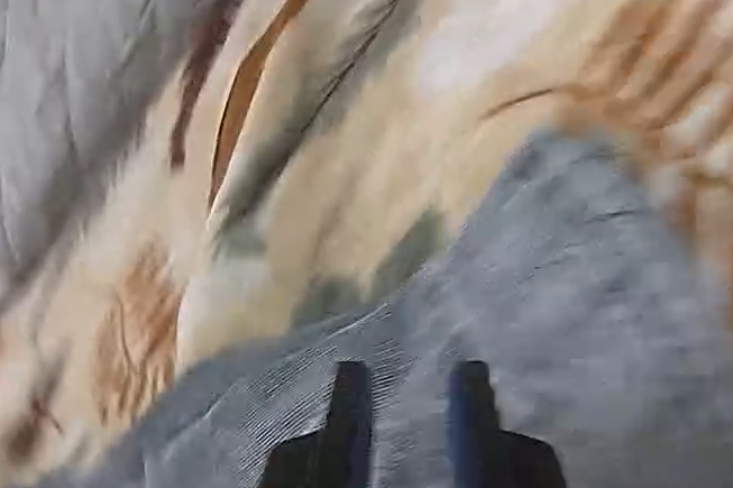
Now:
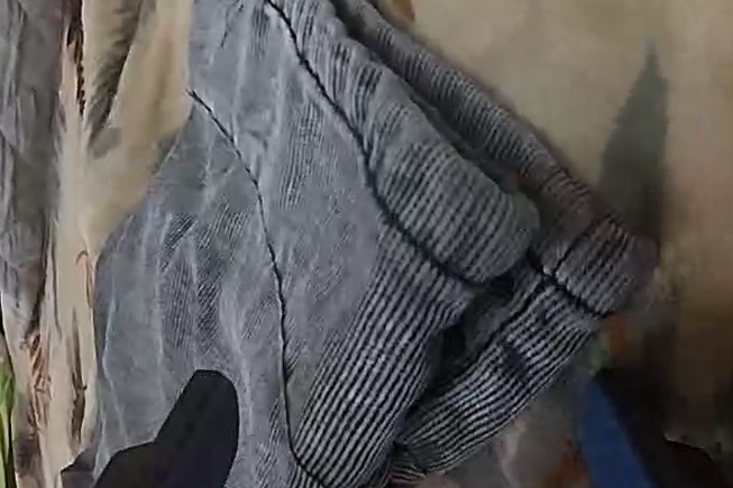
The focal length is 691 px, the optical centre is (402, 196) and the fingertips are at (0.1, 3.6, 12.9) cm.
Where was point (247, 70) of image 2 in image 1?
[547, 324]
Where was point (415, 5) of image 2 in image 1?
out of view
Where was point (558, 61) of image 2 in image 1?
out of view
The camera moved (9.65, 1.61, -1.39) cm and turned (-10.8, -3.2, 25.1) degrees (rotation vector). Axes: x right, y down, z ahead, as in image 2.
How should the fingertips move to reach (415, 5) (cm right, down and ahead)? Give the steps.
Match in image 1: out of view, so can't triangulate
Depth ≈ 15.3 cm
Right of the camera ≈ 0.3 cm
Down from the camera ≈ -4.4 cm
Offset = (right, down, depth) − fingertips = (0.3, -4.4, 15.3) − (0.1, 3.6, 12.9) = (0.2, -8.0, 2.4) cm
Is that point where the fingertips would close? no
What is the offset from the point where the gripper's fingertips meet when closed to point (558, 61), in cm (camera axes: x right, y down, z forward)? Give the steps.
Match in image 1: out of view, so can't triangulate
Depth ≈ 12.2 cm
Right of the camera = (x − centre x) × depth / focal length = (558 − 402) × 12.2 / 691 = 2.8 cm
Down from the camera = (y − centre y) × depth / focal length = (61 − 196) × 12.2 / 691 = -2.4 cm
Offset = (right, down, depth) − fingertips = (2.8, -2.4, 12.2) − (0.1, 3.6, 12.9) = (2.7, -6.0, -0.7) cm
Is that point where the fingertips would close? no
